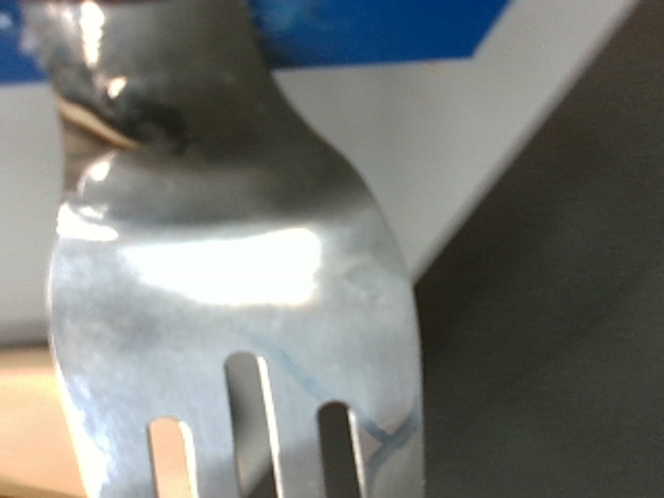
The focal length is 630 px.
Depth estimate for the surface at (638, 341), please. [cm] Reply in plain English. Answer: Roughly 30.4 cm.
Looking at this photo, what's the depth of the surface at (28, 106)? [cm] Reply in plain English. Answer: Roughly 14.5 cm from the viewpoint.
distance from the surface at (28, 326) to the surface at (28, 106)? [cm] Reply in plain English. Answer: Roughly 6.3 cm in a straight line.
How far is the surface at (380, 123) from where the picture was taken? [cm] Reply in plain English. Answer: 17.2 cm, roughly.
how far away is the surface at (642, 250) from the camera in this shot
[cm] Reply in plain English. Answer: About 32.1 cm from the camera.
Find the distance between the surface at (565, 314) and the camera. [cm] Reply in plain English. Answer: 33.5 cm, roughly.
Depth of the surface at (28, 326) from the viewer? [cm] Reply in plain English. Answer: It's roughly 17.5 cm from the lens.
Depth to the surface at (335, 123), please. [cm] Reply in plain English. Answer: Around 16.8 cm.
